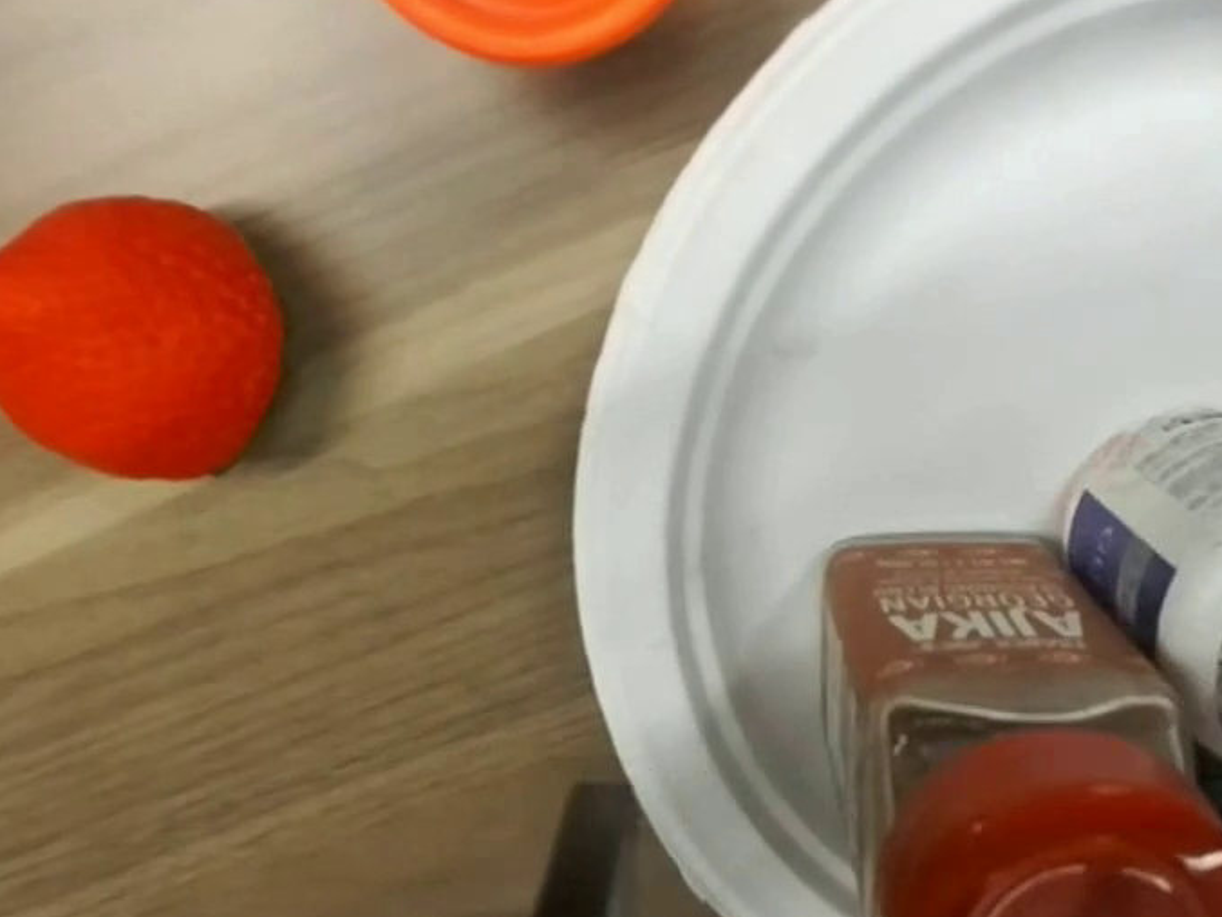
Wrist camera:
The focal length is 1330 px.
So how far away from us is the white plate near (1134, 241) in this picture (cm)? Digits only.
22.8
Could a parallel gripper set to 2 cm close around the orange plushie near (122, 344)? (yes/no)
no
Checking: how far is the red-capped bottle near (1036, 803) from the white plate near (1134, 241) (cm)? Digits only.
12.4
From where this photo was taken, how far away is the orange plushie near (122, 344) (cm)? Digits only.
19.3
